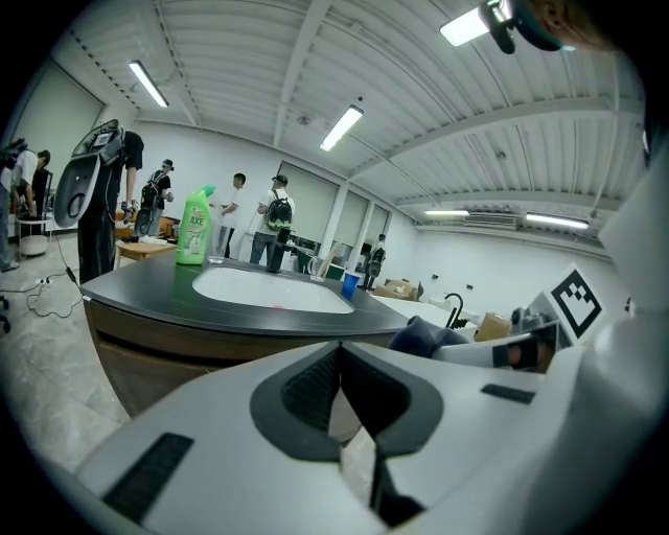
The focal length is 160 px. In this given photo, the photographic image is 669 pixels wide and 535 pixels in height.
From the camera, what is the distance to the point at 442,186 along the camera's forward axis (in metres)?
2.86

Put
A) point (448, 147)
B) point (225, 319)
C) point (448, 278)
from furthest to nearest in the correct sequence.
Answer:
1. point (448, 278)
2. point (448, 147)
3. point (225, 319)

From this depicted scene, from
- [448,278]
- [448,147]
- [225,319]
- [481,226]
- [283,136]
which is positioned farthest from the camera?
[448,278]

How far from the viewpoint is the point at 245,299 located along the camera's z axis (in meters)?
0.32

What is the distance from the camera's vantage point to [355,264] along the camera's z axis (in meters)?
4.57

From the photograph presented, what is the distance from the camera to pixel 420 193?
357.6 cm

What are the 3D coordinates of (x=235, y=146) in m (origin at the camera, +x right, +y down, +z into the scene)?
(-2.172, -2.588, 2.581)

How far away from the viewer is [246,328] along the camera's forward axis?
217 millimetres

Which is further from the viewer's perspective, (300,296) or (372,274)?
(372,274)

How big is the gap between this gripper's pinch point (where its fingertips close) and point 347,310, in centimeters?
33.3

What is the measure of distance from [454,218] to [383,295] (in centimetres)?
327.8

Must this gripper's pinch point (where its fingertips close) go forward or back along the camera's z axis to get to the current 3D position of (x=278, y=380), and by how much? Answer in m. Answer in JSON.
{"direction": "back", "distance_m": 0.049}

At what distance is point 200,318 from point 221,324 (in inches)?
1.43

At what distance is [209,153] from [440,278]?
6.75 metres

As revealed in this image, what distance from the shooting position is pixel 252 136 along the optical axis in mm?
2540

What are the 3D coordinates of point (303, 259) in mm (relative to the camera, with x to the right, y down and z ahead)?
(-676, -143, 3207)

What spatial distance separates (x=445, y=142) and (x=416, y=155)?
60.4 cm

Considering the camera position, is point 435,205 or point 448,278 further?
point 448,278

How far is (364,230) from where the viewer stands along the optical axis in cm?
439.2

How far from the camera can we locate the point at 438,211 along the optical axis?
3.42 meters

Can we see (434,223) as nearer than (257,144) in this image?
No

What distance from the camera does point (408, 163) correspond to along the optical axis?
256.8cm

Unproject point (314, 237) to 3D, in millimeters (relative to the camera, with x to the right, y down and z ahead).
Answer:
(-570, -735, 3956)

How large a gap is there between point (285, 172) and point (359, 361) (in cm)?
406.6

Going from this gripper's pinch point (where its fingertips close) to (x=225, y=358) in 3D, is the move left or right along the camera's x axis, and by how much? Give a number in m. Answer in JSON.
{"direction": "left", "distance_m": 0.192}

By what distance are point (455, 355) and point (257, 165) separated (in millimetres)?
4048

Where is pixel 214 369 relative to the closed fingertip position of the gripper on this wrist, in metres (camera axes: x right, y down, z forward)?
(-0.216, 0.123, 0.093)
